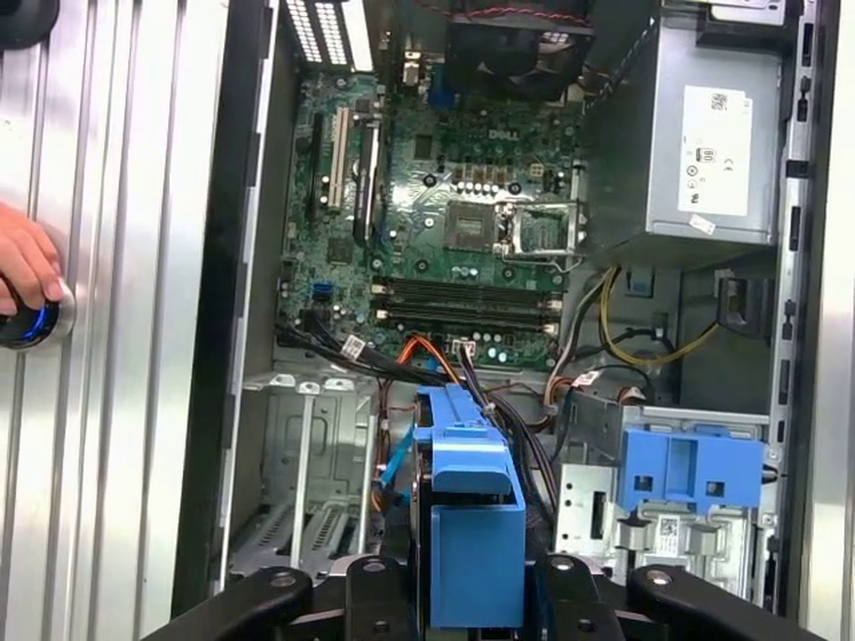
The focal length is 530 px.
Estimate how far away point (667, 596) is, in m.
0.105
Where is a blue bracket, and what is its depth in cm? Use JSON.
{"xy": [702, 468], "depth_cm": 30.5}
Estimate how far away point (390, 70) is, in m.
0.421
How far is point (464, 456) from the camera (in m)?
0.123
